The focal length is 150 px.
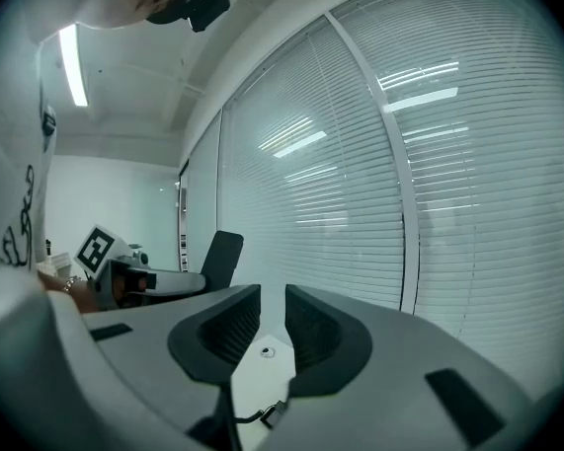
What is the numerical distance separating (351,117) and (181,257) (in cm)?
301.3

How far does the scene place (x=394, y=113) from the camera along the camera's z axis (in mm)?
302

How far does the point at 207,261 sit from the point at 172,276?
51 mm

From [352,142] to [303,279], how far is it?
1.676 ft

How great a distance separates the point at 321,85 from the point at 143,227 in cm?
306.1

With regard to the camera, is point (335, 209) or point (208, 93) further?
point (208, 93)

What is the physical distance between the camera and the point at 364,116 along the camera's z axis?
368 mm

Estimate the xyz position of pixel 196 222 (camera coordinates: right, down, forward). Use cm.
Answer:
(-87.9, -2.2, 140.1)

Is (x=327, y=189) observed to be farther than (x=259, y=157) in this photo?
No

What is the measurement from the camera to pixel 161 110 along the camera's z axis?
5.720 ft

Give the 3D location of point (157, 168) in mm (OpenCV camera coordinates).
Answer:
(-2280, -1021, 2129)

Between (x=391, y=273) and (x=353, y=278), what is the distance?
11.5 centimetres

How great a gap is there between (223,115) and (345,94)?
1064mm

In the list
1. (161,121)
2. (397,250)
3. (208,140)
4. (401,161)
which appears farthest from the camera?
(161,121)

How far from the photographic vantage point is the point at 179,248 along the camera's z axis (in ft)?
7.834

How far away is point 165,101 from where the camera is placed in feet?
5.183

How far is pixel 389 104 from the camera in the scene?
0.952ft

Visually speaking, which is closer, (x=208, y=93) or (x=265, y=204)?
(x=265, y=204)

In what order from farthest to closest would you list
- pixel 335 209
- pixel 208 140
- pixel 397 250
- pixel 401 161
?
pixel 208 140
pixel 335 209
pixel 397 250
pixel 401 161

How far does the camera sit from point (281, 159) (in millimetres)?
619

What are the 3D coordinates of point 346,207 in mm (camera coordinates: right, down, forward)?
(200, -54, 441)

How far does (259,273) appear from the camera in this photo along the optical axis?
731mm

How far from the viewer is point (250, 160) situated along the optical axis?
0.767 m
